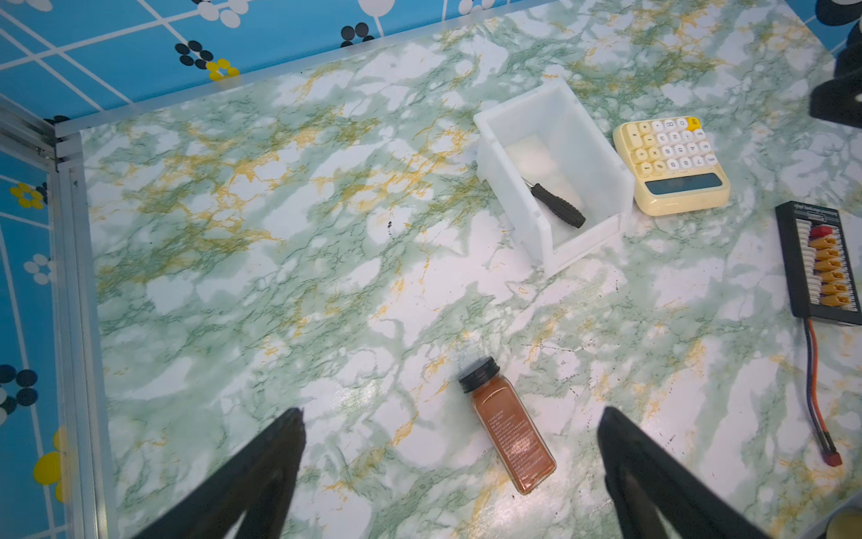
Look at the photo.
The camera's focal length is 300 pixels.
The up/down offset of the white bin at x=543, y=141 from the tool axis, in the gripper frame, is 1.1 inches up.
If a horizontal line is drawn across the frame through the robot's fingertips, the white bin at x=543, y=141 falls above it.
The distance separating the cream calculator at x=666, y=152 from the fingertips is 17.7 inches.
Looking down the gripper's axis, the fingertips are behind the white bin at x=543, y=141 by 14.6 inches.
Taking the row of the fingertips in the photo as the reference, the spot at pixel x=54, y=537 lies below it.
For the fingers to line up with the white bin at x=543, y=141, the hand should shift 5.4 inches to the right.
